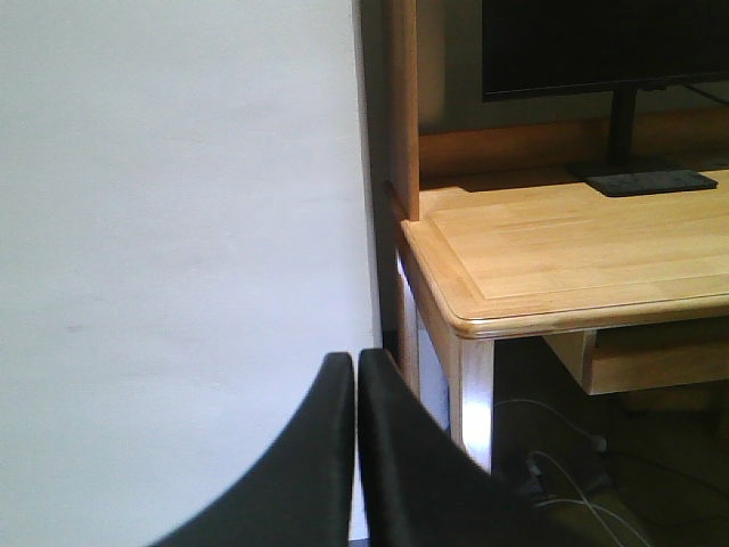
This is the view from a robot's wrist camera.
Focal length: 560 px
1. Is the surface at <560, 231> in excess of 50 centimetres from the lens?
yes
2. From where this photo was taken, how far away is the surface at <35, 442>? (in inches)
36 inches
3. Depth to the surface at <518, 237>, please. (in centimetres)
74 centimetres
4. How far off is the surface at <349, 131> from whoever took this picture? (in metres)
0.77 metres
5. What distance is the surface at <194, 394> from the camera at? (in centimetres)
91 centimetres
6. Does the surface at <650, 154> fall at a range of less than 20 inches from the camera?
no
